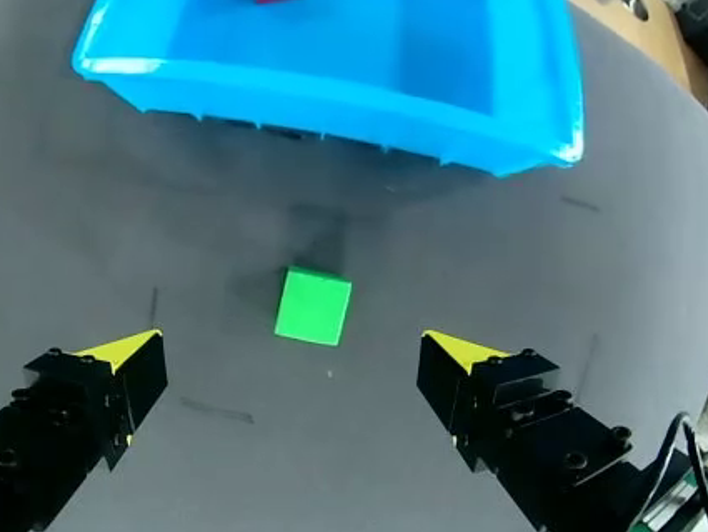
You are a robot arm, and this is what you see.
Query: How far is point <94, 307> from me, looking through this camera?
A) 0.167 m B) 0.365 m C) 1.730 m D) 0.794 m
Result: A
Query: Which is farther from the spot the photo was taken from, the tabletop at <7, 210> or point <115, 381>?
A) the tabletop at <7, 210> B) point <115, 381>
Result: A
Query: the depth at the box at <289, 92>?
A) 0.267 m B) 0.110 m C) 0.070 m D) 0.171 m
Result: B
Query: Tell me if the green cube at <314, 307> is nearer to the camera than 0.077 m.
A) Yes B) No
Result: B
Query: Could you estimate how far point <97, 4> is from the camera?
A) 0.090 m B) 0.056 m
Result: A
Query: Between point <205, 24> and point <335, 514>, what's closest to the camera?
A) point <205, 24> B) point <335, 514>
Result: A
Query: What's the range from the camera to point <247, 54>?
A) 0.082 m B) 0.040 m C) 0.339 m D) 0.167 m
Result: D
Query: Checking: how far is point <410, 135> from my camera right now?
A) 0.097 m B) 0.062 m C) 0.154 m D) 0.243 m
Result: C
